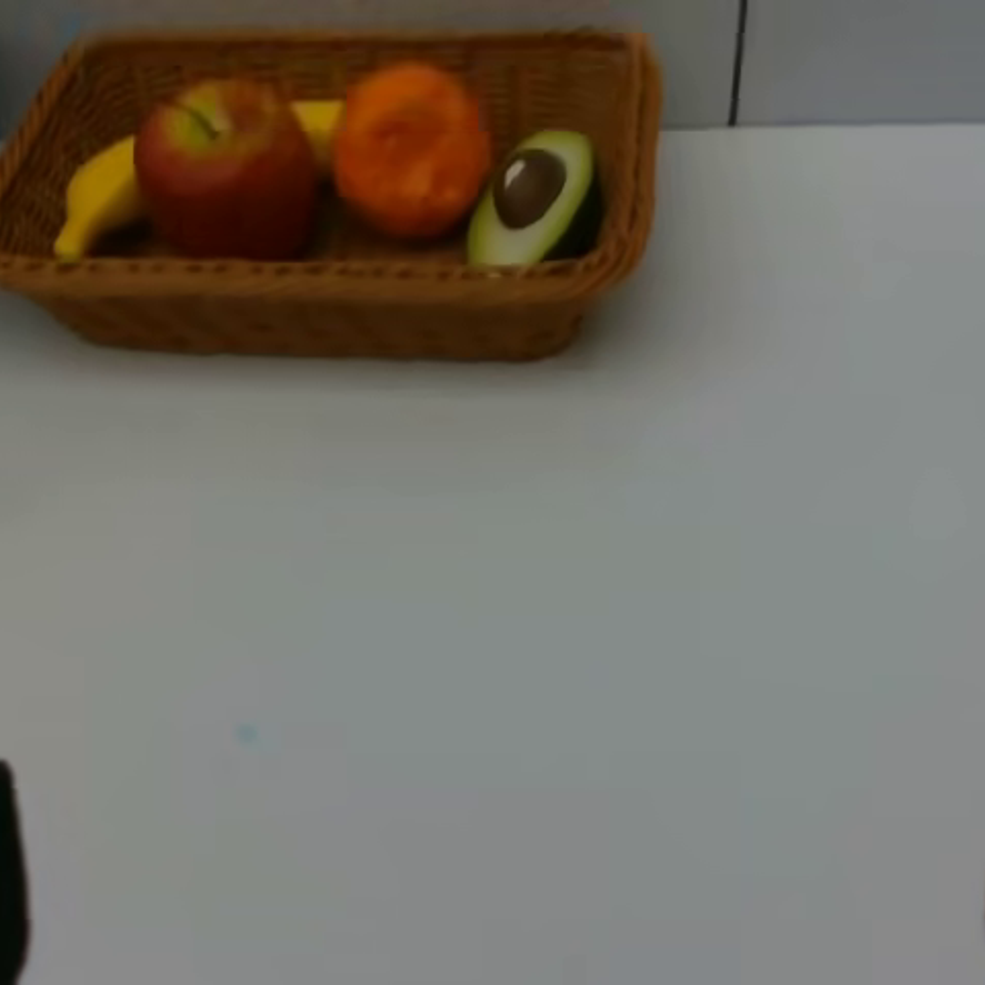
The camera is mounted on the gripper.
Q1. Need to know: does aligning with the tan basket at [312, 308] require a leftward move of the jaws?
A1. yes

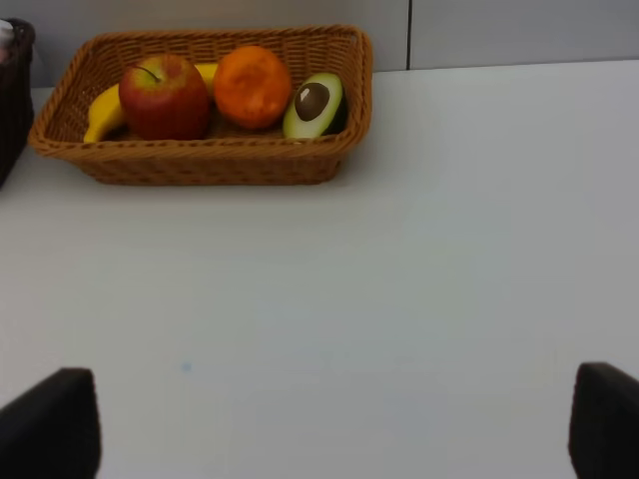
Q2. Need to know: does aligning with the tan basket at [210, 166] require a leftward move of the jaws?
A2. yes

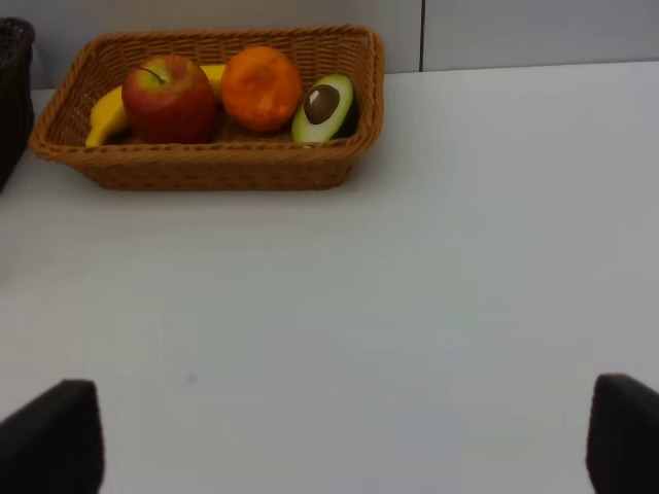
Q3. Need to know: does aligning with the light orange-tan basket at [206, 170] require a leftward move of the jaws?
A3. yes

